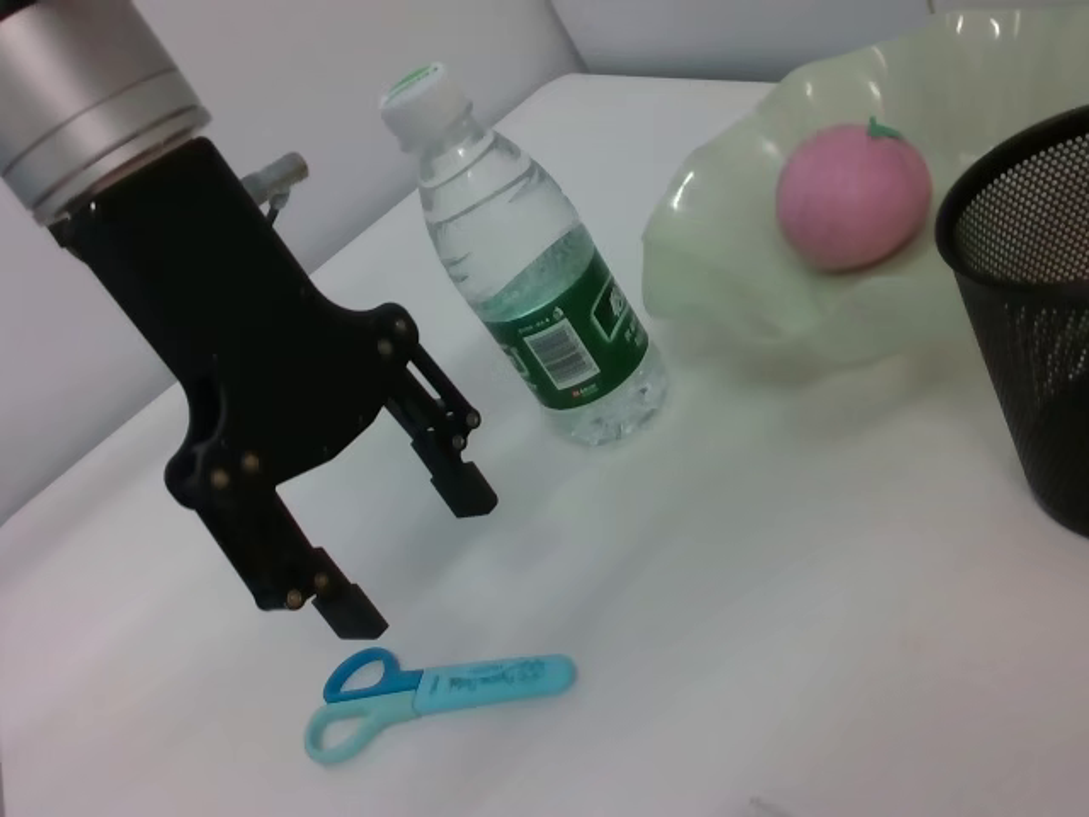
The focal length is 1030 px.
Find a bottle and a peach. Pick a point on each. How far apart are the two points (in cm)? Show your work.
Bottle: pixel (536, 307), depth ≈ 42.3 cm
Peach: pixel (855, 191), depth ≈ 43.6 cm
Gap in the image plane ≈ 14.2 cm
Depth gap = 43.6 − 42.3 = 1.3 cm
Straight-line distance = √(gap in the image plane² + depth gap²) = √(14.2² + 1.3²) = 14.3 cm
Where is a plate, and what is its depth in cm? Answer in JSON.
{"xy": [749, 290], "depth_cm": 48.1}
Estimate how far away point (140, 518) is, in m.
0.67
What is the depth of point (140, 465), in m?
0.73
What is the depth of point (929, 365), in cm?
40.5
